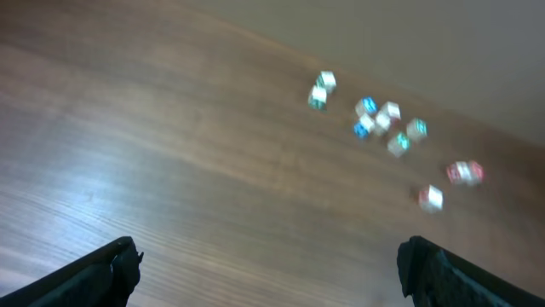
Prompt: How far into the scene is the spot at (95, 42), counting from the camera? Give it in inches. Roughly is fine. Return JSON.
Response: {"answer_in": 21}

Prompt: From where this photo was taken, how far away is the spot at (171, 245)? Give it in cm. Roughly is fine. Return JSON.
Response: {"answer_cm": 40}

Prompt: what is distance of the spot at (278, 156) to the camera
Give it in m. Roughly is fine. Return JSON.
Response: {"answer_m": 0.52}

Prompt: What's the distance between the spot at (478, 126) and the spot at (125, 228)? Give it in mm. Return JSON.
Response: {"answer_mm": 856}

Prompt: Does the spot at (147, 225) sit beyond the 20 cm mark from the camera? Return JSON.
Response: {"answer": true}

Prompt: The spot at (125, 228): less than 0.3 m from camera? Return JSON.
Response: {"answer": false}

